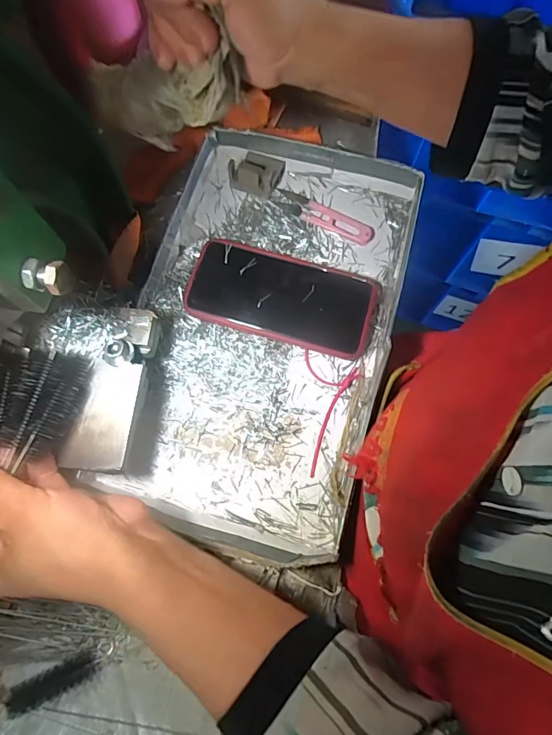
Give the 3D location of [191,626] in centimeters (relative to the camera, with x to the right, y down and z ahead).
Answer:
(-4.3, 13.2, 22.1)

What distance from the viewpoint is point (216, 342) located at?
37.9 cm

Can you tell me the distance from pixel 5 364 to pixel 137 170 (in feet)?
0.793

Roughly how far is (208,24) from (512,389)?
25.3 cm

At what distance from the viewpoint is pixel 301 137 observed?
0.443m

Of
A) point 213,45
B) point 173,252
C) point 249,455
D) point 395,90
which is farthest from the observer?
point 173,252

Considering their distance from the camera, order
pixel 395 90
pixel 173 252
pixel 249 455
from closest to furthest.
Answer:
1. pixel 395 90
2. pixel 249 455
3. pixel 173 252

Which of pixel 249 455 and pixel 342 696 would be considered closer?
pixel 342 696

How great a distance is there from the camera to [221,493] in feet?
1.148

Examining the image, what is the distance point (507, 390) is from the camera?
0.705ft

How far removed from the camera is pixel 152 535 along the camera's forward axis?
248mm

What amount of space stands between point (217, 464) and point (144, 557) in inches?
5.01

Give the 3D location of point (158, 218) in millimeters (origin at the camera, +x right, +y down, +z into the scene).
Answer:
(-116, -147, 428)

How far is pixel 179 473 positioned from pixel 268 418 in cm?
8.5

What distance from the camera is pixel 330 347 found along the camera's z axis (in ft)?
1.206

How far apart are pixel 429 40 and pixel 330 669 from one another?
366mm

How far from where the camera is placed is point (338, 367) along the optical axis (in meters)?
0.381

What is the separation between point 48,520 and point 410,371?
28.7cm

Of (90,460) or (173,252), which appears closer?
(90,460)

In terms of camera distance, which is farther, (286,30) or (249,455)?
(249,455)

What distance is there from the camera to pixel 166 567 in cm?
23.7

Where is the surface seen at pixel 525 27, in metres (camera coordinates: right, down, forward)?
(0.154, -0.210, 0.268)

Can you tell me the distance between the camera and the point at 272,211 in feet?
1.385
